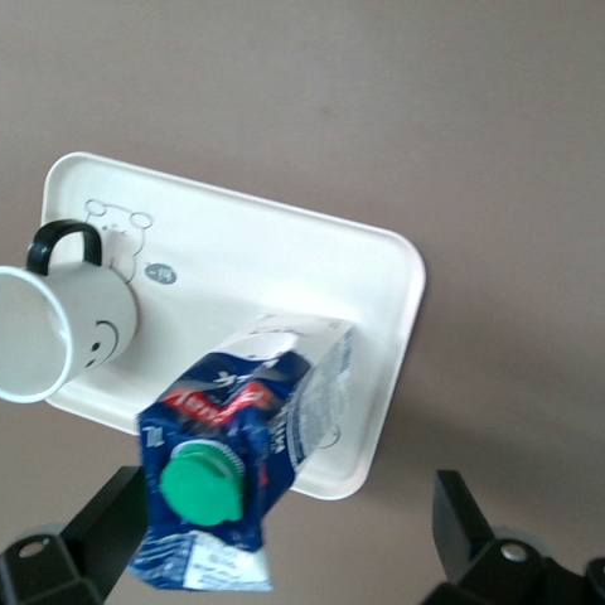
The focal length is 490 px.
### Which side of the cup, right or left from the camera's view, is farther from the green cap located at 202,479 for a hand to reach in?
left

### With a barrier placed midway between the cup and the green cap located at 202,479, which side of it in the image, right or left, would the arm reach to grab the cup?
left

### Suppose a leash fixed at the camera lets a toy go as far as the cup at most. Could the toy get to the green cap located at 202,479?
yes

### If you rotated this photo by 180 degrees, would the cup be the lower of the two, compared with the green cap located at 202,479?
yes

